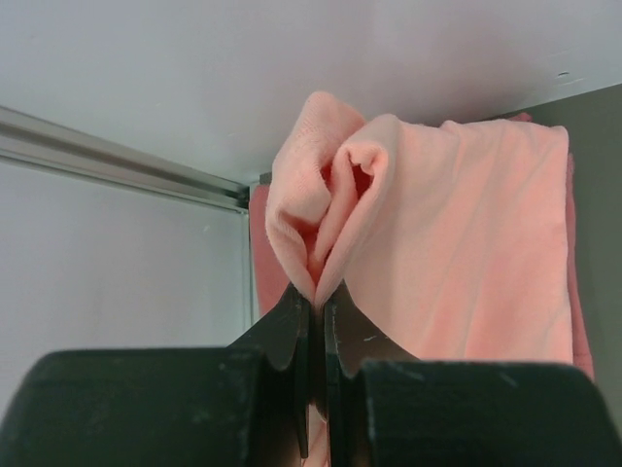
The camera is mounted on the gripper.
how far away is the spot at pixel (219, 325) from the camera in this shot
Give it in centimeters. 43.1 cm
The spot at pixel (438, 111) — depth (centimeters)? 29.4 cm
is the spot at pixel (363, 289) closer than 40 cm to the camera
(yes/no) Yes
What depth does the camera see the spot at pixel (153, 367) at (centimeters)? 3.4 cm
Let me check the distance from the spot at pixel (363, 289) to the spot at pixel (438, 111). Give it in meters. 0.194 m
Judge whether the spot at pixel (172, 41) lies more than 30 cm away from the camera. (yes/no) No
